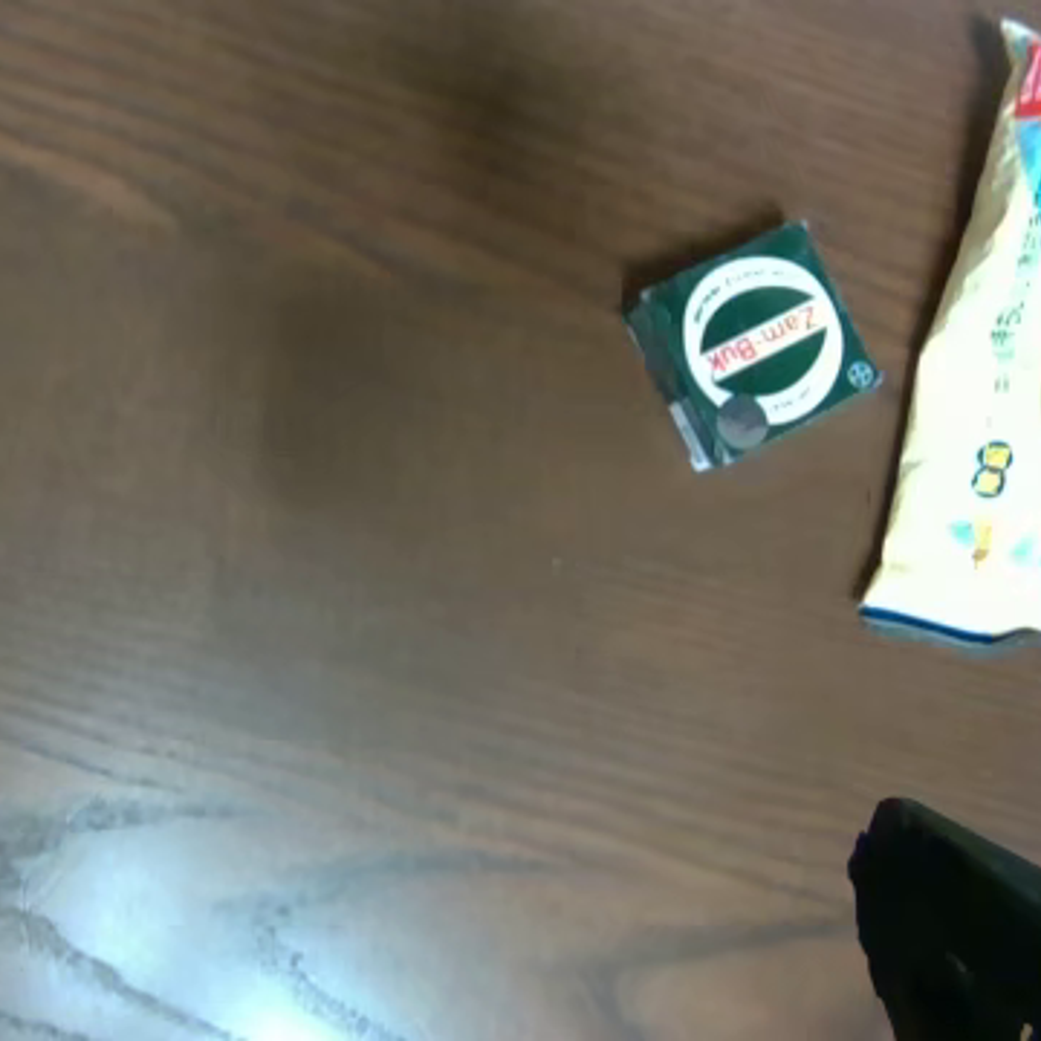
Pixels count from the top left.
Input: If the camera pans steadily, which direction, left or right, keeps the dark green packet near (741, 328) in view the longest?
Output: right
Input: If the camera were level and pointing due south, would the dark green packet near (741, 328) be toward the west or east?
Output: west
